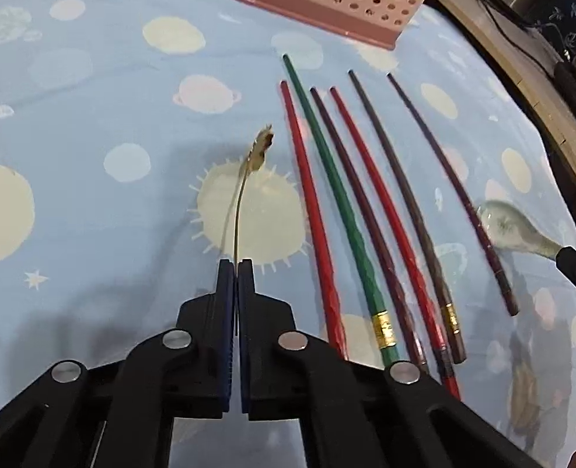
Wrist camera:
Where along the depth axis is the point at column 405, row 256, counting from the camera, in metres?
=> about 0.218m
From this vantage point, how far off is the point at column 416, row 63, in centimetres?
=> about 34.7cm
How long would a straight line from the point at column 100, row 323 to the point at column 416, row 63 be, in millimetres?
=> about 380mm
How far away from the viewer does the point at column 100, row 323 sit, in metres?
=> about 0.136m
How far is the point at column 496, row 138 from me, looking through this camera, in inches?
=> about 13.7in
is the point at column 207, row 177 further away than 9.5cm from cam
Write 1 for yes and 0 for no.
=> 1
